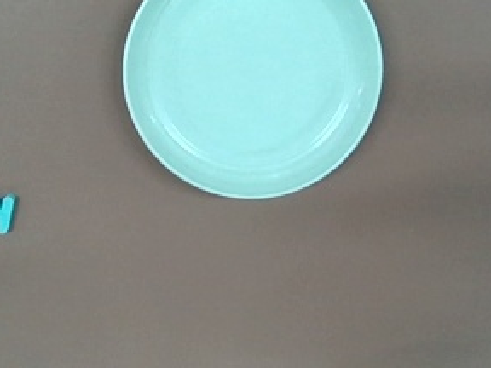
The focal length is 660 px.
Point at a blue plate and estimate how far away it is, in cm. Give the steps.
Pixel: (251, 50)
Endpoints: (123, 69), (381, 69)
Apparent span = 381 − 123 = 258 px
True span ≈ 19.8 cm
Depth = focal length × true span / apparent span = 660 × 19.8 / 258 = 50.7 cm
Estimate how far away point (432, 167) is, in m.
0.559
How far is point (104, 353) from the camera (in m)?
0.608
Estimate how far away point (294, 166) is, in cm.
54.3
